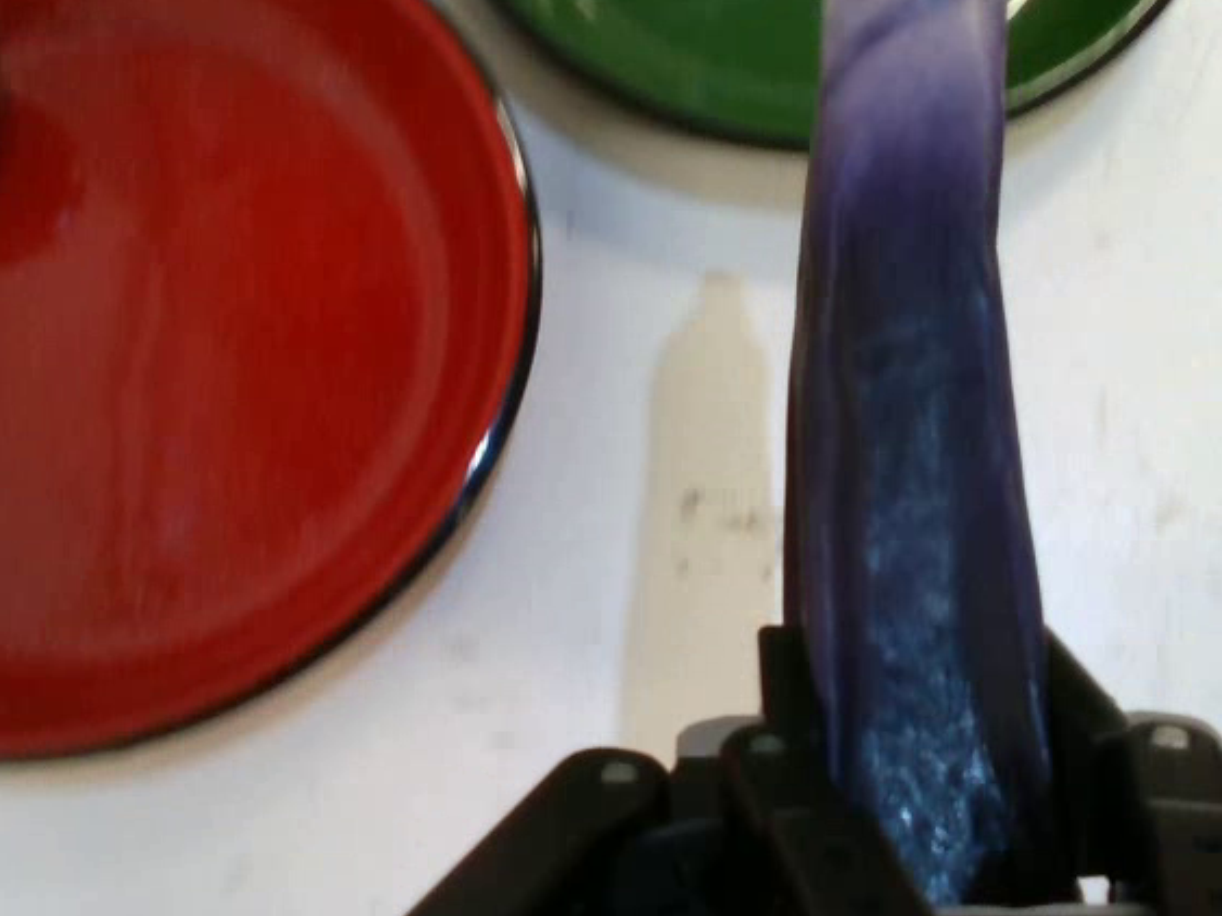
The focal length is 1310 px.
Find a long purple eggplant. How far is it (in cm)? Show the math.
Location: (914, 600)
Edge pixels: (791, 436), (1014, 420)
Apparent size = √((1014 - 791)² + (436 - 420)²) = 224 px
Physical size ≈ 2.8 cm
Distance from the camera = focal length · physical size / apparent size = 1310 · 2.8 / 224 = 16.4 cm
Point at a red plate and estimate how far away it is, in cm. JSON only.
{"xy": [259, 309], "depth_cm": 35.5}
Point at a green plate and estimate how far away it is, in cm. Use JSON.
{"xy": [702, 35], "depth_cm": 37.2}
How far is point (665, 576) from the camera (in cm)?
34.2
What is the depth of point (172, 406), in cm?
34.7
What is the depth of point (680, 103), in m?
0.350
